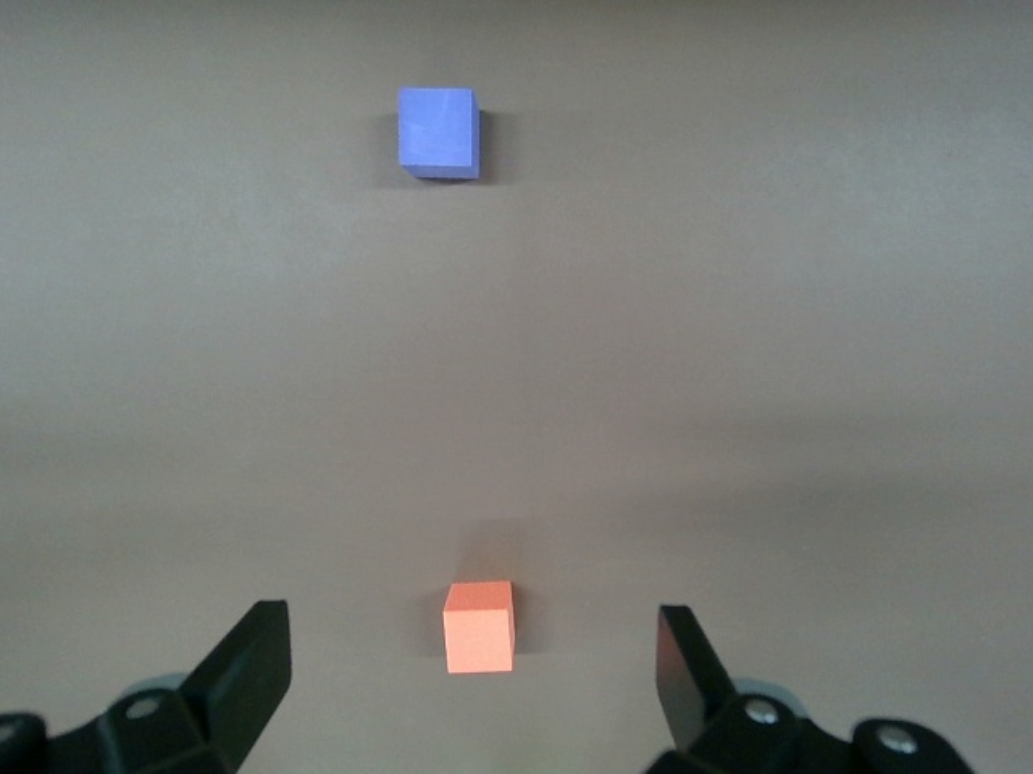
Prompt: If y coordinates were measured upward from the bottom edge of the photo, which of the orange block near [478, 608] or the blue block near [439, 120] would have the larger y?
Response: The blue block.

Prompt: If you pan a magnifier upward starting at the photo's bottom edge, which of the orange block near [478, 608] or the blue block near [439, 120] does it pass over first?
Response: The orange block.

